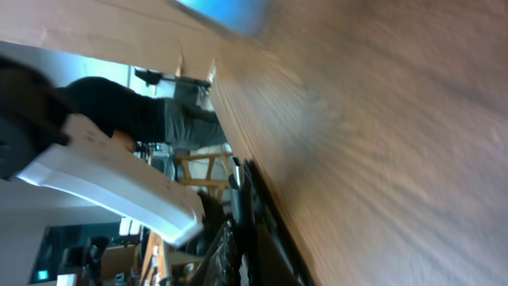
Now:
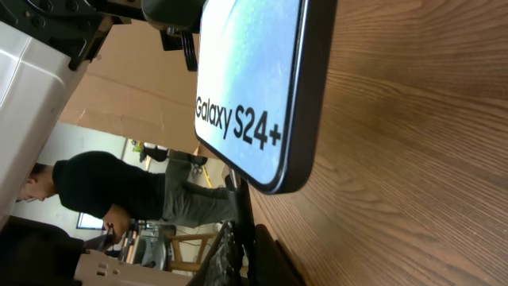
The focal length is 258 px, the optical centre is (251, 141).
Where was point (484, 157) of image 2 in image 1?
[455, 63]
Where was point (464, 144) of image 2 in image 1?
[437, 48]
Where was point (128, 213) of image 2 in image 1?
[131, 137]
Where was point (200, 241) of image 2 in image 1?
[208, 159]
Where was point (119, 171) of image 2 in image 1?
[117, 96]
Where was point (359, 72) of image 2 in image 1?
out of view
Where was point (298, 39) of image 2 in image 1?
out of view
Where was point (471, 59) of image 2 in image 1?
out of view
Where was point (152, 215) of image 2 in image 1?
[154, 139]
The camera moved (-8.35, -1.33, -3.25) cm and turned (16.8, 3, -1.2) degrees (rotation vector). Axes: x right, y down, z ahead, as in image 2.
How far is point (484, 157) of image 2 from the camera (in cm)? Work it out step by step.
In image 1: (455, 63)
Lens distortion: small
Corrected for the turn = (455, 63) rotated by (-16.8, -3, 1.2) degrees = (427, 146)
Shift in x = 427 - 484 = -57 px
Pixels from centre = 427 - 251 = 176 px
Depth = (focal length * move right - pixels from centre * move ahead) / shift = (258 * (-8.35) - 176 * (-3.25)) / (-57) = (-2154.3 - (-572)) / (-57) = -1582.3 / (-57) = 27.8 cm
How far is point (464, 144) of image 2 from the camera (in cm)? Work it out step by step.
In image 1: (437, 48)
Lens distortion: small
Corrected for the turn = (437, 48) rotated by (-16.8, -3, 1.2) degrees = (409, 132)
Shift in x = 409 - 464 = -55 px
Pixels from centre = 409 - 251 = 158 px
Depth = (focal length * move right - pixels from centre * move ahead) / shift = (258 * (-8.35) - 158 * (-3.25)) / (-55) = (-2154.3 - (-513.5)) / (-55) = -1640.8 / (-55) = 29.8 cm
